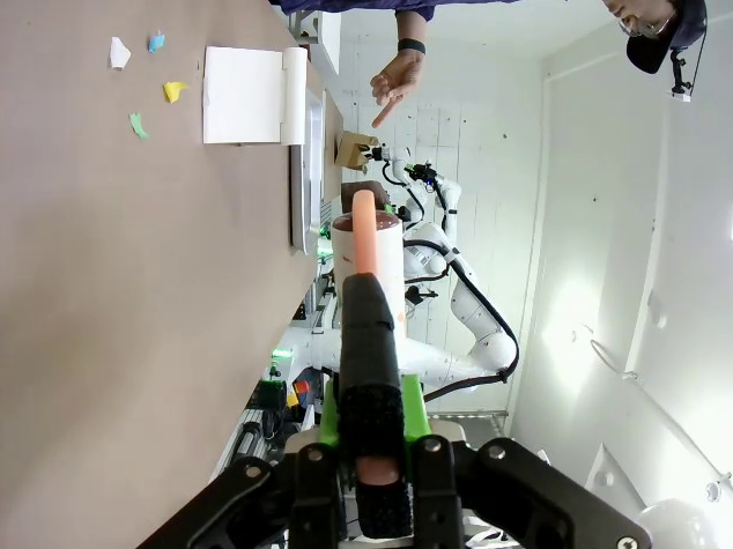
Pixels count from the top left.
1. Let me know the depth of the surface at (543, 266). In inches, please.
152.4in
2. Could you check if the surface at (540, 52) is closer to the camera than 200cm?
No
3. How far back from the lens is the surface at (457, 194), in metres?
2.535m
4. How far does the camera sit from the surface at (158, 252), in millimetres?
311mm
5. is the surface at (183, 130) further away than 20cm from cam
Yes
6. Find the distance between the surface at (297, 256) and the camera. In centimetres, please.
92.7cm
